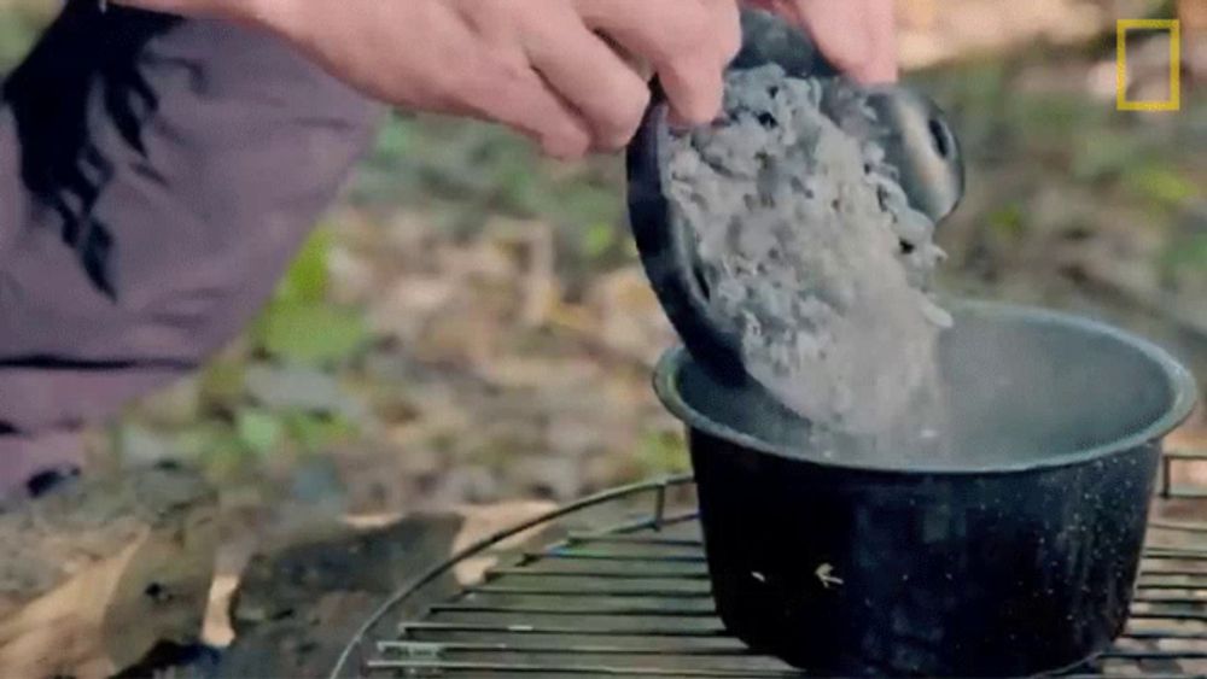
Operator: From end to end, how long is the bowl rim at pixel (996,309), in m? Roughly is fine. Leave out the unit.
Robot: 0.15
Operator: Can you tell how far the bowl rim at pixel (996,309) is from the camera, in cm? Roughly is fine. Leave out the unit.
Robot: 105
